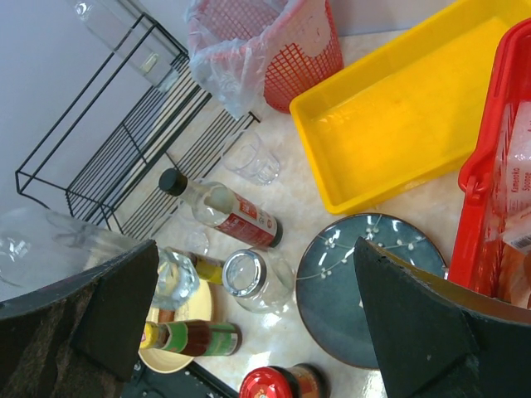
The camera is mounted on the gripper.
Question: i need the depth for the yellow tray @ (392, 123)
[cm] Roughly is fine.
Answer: 55 centimeters

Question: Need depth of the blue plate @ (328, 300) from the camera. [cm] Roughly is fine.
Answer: 49 centimeters

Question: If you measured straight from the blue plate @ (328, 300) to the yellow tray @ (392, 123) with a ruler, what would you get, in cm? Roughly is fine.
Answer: 31 centimeters

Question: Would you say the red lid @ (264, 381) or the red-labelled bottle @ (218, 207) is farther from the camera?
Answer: the red-labelled bottle

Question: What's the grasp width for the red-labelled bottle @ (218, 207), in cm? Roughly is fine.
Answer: 6 centimeters

